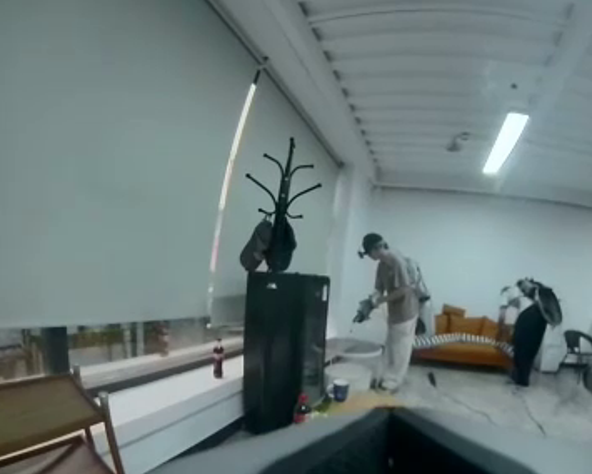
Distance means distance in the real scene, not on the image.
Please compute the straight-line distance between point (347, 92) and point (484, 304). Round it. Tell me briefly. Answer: About 3.2 m.
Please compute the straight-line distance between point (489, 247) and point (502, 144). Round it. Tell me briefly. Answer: About 1.8 m.
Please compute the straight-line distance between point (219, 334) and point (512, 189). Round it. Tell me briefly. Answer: About 4.0 m.
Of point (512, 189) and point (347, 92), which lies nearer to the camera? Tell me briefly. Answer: Pretty sure it's point (347, 92).
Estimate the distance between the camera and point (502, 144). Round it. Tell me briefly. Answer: Somewhere near 1.7 m.
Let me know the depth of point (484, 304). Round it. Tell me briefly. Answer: The camera is 2.7 m from point (484, 304).
